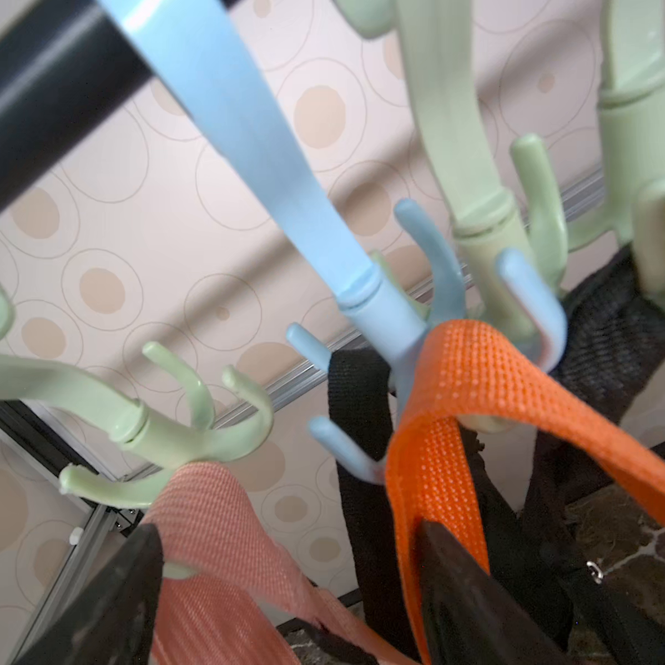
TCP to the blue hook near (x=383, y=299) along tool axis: 2.1 cm.
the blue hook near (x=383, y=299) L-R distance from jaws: Right 2.3 cm.
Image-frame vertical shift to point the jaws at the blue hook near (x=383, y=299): Up.
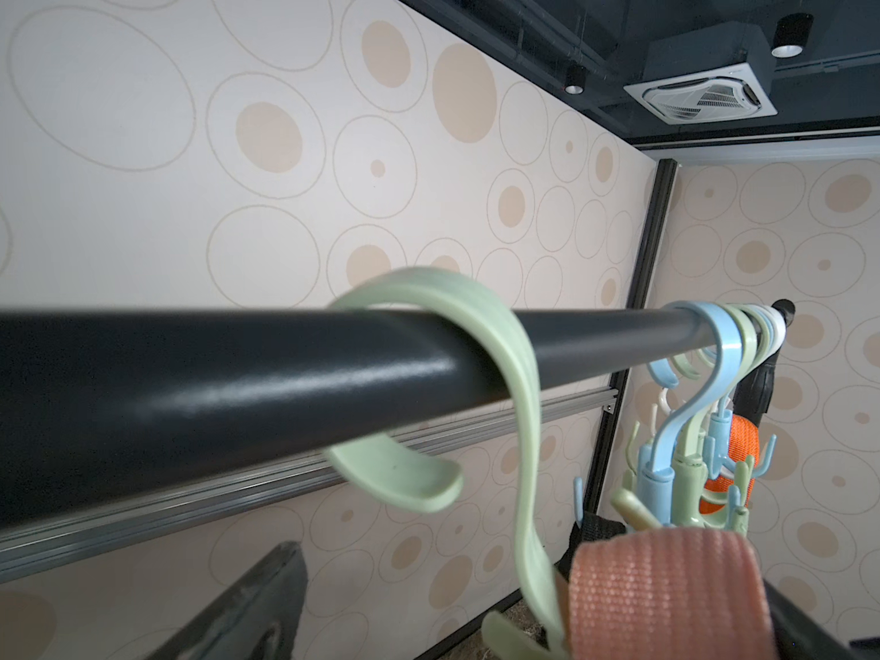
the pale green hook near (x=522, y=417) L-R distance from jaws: Right 0.5 cm.
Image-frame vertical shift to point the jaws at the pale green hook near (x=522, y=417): Up.
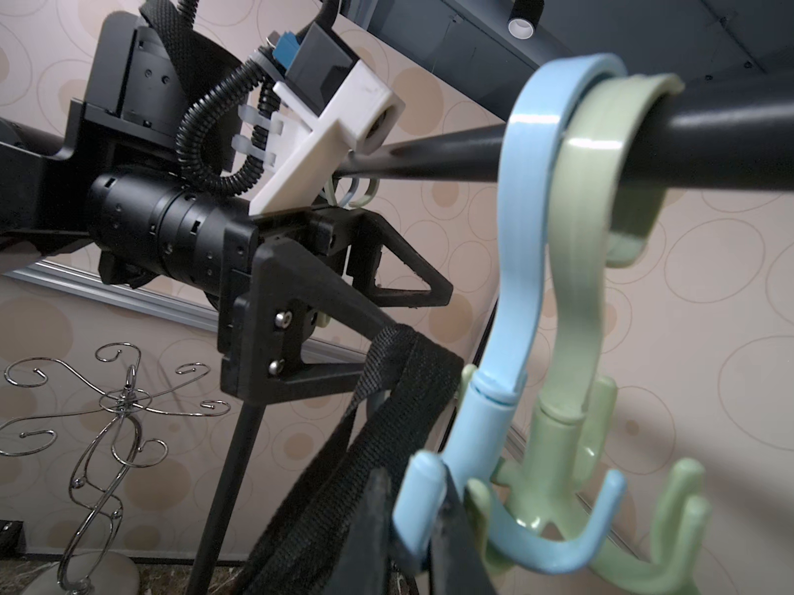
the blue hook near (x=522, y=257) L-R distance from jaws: Right 2.4 cm.
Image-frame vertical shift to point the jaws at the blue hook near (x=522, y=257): Up.
